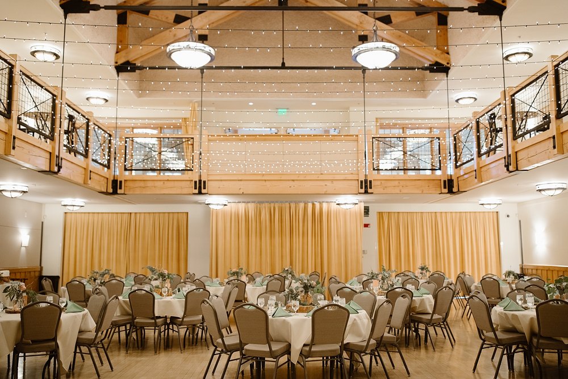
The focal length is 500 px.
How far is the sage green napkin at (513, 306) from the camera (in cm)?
610.9
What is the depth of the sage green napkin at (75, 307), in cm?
621.9
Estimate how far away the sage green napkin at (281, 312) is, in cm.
568.0
